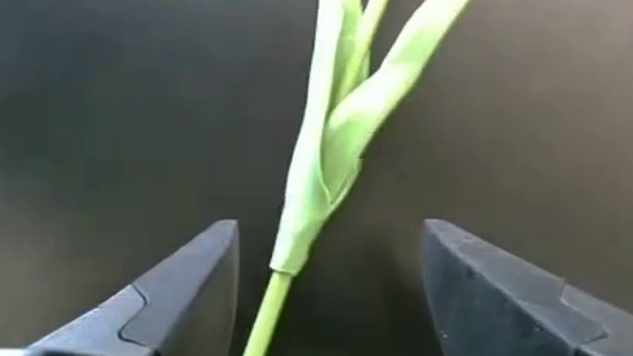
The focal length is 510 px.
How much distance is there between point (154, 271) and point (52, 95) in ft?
0.311

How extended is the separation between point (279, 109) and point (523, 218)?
7.6 cm

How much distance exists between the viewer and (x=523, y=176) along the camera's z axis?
14.7 centimetres

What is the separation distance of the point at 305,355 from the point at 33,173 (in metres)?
0.092

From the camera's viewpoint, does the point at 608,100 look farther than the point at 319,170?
Yes

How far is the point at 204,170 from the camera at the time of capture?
14.3 centimetres

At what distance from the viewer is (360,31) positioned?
139mm

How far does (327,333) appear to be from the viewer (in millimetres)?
136

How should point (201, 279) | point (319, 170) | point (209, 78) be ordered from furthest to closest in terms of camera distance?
point (209, 78)
point (319, 170)
point (201, 279)

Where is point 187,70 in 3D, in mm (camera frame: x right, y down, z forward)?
(-39, -32, 149)

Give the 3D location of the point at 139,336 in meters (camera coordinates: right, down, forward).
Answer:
(-0.021, 0.019, 0.060)

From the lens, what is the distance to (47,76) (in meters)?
0.147

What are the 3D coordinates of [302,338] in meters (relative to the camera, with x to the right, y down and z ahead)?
(-0.004, 0.042, 0.135)

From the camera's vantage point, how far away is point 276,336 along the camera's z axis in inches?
5.30

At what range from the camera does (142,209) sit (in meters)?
0.140

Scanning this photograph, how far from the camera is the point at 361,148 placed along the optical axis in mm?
130

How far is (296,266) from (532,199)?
70 millimetres

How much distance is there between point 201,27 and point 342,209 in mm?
70

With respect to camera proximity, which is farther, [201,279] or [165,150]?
[165,150]

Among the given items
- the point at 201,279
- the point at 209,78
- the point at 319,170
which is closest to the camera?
the point at 201,279

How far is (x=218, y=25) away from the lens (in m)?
0.152

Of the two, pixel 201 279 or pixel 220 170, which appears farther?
pixel 220 170

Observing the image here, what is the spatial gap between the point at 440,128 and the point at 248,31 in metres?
0.065
